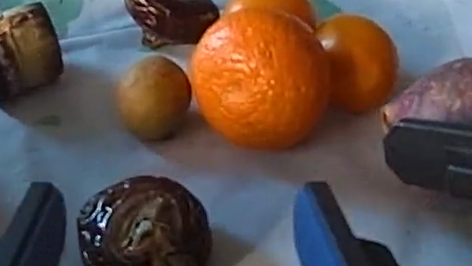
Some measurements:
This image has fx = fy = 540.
required jaw opening for the tan fruit at [152, 93] = 0.025 m
depth at the tan fruit at [152, 93] = 0.177 m
depth reading for the dark date-like fruit at [142, 232] = 0.130 m
